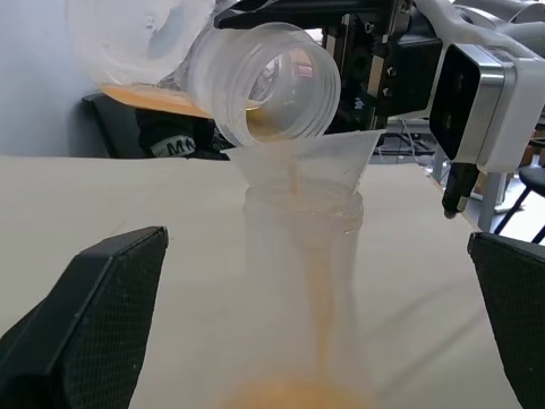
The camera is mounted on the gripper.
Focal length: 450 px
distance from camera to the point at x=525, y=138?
Estimated at 15.9cm.
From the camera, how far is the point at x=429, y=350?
I'd estimate 29.6cm.
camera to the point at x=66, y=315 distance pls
The point at x=66, y=315 sits about 6.4cm away.
